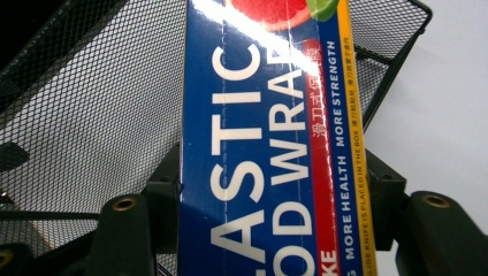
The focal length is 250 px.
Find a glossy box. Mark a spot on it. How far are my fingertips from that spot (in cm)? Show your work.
Where the fingertips would meet: at (263, 157), depth ≈ 11.2 cm
Glossy box: at (265, 143), depth ≈ 7.7 cm
Ahead = object depth − fingertip depth = 7.7 − 11.2 = -3.5 cm
Right of the fingertips ≈ -0.2 cm
Down from the fingertips ≈ -0.7 cm
Straight-line distance = √(ahead² + right² + down²) = √((-3.5)² + (-0.2)² + (-0.7)²) = 3.6 cm
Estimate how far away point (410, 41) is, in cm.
20.7
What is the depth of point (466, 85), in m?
0.246
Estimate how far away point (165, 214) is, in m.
0.075
